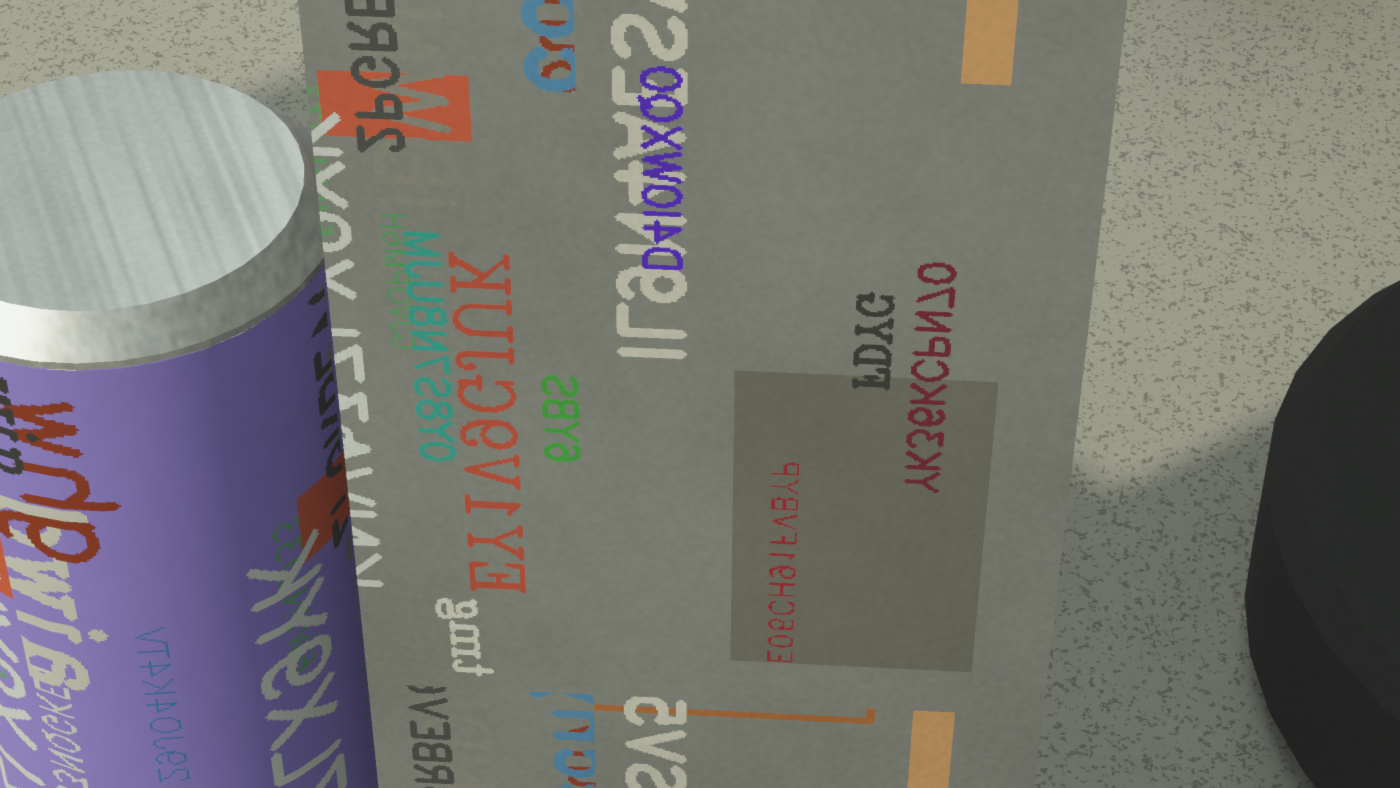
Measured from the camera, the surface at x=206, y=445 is 0.334 metres away.
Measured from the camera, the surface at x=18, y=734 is 0.371 metres away.
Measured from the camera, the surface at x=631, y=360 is 0.290 metres away.
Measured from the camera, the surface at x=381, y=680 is 0.323 metres away.
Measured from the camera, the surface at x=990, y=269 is 0.280 metres away.
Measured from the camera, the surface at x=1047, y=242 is 0.277 metres away.
